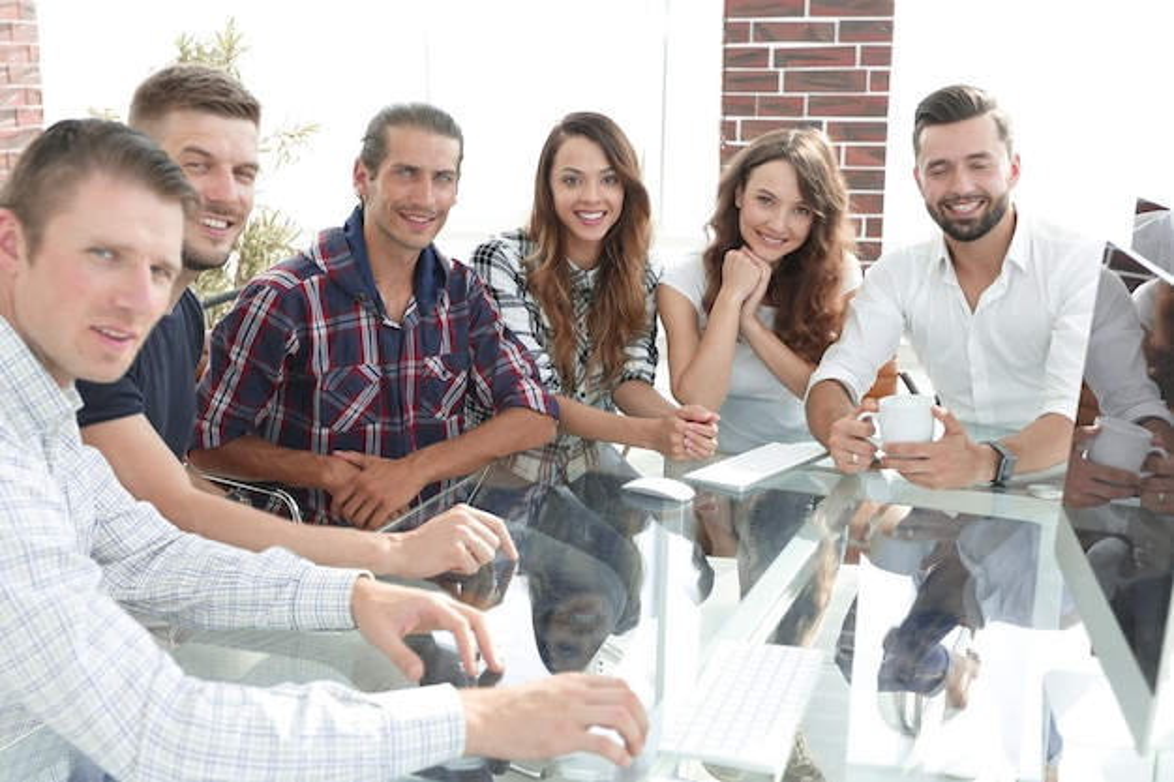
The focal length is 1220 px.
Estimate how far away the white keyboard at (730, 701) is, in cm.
128.0
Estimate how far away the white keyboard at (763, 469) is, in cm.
219.1
